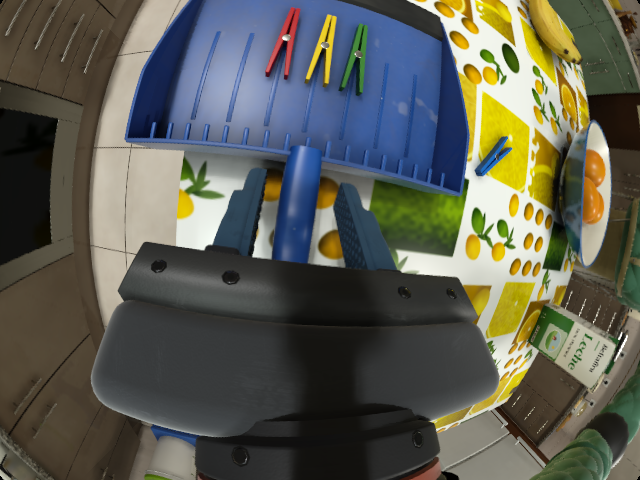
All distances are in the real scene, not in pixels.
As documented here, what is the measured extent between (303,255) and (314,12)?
0.690 feet

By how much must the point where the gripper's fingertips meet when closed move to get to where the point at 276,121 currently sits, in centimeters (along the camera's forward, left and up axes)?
(1.8, 2.2, 5.9)

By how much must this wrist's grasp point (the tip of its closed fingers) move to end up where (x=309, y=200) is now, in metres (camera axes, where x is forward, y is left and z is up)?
(-0.013, -0.006, -0.010)

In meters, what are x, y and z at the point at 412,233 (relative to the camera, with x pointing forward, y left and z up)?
(0.214, -0.087, 0.006)

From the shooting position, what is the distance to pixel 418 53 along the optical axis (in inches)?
6.63

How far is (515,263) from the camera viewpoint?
0.261 m

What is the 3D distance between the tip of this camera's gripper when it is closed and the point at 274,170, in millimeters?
44

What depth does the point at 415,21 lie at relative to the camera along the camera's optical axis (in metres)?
0.156

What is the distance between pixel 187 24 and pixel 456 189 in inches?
10.42

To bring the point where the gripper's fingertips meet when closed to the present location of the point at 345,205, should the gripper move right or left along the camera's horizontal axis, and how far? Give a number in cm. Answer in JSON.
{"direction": "right", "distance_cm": 2.6}

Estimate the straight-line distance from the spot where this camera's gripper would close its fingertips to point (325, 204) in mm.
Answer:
47

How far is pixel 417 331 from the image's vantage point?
0.058 m

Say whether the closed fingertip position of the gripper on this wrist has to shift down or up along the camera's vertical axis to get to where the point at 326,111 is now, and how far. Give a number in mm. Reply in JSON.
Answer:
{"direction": "up", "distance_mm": 70}

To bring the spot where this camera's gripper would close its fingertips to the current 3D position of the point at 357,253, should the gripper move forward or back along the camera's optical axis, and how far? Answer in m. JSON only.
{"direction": "back", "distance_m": 0.043}

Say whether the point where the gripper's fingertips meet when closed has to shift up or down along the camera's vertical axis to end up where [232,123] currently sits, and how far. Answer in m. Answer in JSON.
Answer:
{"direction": "up", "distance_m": 0.057}

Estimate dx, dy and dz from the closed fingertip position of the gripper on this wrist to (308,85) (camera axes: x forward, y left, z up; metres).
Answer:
(0.014, -0.002, 0.090)

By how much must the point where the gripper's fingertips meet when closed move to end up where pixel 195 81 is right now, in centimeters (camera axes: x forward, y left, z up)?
(-0.4, 8.8, 9.5)

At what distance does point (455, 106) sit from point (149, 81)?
0.242 m

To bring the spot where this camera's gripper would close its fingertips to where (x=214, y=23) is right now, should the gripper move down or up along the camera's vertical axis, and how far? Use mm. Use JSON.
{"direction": "up", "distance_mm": 154}

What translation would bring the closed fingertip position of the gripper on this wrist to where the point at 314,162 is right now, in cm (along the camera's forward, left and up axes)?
(-1.6, -0.8, 1.2)
